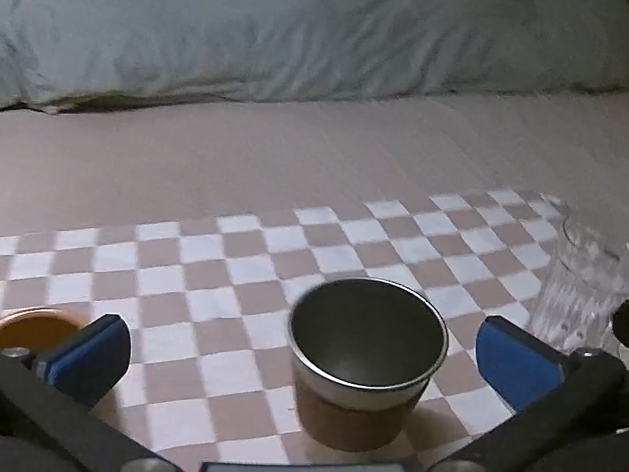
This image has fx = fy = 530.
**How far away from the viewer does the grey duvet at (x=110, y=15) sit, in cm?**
Approximately 93.2 cm.

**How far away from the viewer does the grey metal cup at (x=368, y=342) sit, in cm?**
Approximately 28.8 cm.

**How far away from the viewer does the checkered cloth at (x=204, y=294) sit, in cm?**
Approximately 42.1 cm.

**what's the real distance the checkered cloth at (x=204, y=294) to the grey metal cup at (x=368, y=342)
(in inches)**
roughly 7.0 in

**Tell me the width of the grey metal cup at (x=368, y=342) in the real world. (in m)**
I'd say 0.076 m.

